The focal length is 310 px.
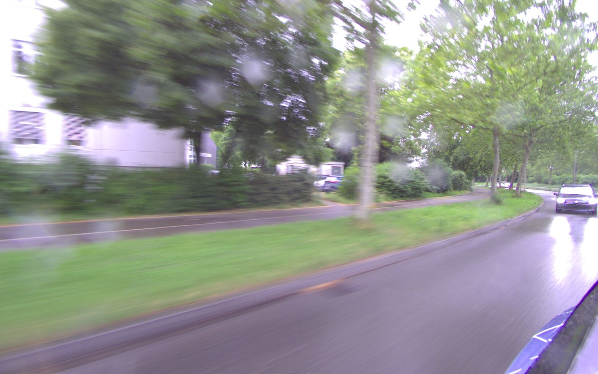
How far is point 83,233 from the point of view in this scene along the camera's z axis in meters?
7.62

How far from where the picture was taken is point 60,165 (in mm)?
9701

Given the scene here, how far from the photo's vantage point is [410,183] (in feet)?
78.7

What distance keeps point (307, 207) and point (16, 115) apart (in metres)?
17.5

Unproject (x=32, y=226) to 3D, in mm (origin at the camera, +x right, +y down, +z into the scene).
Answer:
(-7037, 1118, 8279)

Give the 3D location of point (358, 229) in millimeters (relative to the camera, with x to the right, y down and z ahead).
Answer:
(1717, 1209, 8359)

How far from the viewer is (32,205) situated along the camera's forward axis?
9795mm

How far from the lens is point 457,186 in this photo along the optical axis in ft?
129

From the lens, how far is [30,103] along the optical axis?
17986 millimetres

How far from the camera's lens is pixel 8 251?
208 inches

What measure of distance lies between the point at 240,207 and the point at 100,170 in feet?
18.4

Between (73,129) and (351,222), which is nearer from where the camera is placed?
(351,222)

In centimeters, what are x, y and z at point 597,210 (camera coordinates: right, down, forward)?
(1660, 141, 1698)

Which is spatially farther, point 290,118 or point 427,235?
point 290,118

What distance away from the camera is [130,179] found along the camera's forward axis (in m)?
11.3

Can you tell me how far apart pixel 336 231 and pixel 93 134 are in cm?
1781

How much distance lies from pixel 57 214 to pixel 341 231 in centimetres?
876

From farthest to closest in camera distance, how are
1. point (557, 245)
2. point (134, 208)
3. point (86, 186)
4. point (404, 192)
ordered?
point (404, 192) > point (134, 208) > point (86, 186) > point (557, 245)

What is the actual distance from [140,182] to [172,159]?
31.9 ft

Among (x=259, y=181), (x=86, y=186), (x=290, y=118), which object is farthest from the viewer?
(x=290, y=118)

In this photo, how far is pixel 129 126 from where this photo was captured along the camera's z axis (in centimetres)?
1972

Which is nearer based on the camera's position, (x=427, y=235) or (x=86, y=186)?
(x=427, y=235)

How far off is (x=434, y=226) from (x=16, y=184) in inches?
509
